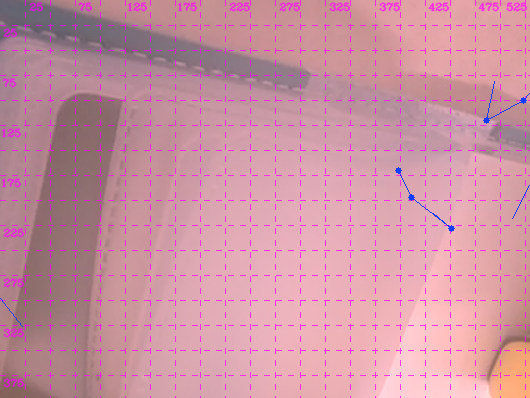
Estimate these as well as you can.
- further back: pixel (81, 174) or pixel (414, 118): pixel (414, 118)
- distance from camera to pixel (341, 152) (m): 0.086
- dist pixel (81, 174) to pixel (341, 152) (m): 0.035
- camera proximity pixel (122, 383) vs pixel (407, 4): pixel (122, 383)
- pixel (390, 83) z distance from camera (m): 0.113
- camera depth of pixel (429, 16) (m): 0.112
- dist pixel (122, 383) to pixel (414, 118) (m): 0.070
